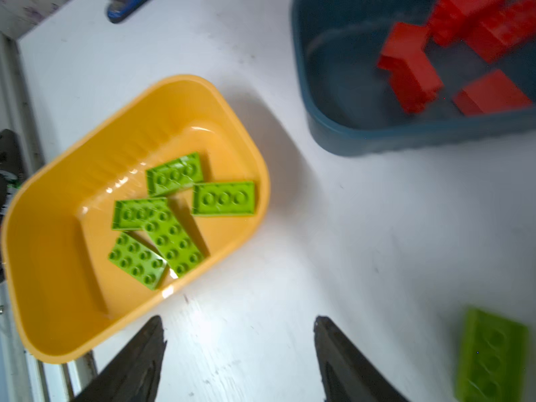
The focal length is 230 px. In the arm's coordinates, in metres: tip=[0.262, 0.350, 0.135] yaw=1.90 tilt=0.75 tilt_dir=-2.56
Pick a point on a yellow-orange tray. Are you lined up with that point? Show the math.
Yellow-orange tray: at (50, 243)
Spot straight below the gripper: (263, 290)
Error right in the picture ≈ -0.229 m
Error up in the picture ≈ 0.043 m
Picture right, in the arm's axes = (cos(yaw), sin(yaw)) = (cos(1.90), sin(1.90)) = (-0.323, 0.946)
Picture up, in the arm's axes = (-sin(yaw), cos(yaw)) = (-0.946, -0.323)
Move = error right * picture right + error up * picture up = -0.229 * (-0.323, 0.946) + 0.043 * (-0.946, -0.323) = (0.033, -0.231) m
Target = tip + move = (0.262, 0.350) + (0.033, -0.231) = (0.295, 0.119) m
Length of the move = sqrt(0.033^2 + (-0.231)^2) = 0.233 m
Lined up (within 0.02 m)? 0.233 >= 0.02, so no
